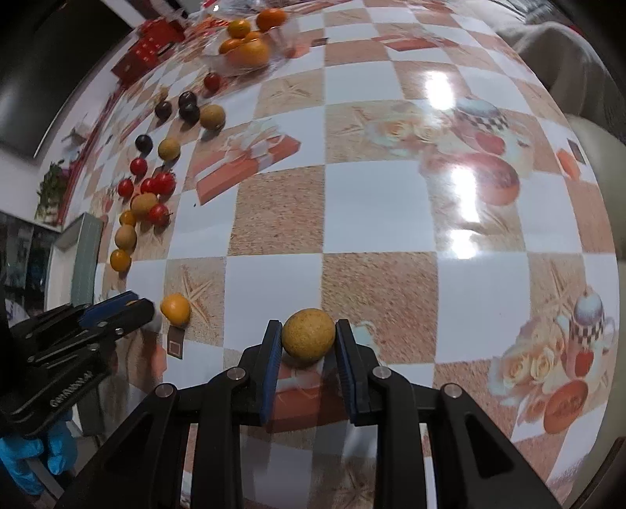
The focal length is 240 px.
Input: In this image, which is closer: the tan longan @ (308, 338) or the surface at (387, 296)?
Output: tan longan @ (308, 338)
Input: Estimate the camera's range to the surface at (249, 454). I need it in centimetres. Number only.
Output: 13.0
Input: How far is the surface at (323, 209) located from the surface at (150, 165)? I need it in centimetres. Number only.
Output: 22.9
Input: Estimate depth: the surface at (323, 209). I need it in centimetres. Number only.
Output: 14.9
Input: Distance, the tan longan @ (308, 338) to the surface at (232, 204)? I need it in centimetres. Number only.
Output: 11.7
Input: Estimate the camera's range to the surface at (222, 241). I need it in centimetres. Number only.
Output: 16.6
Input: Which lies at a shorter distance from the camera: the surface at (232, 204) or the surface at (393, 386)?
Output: surface at (393, 386)
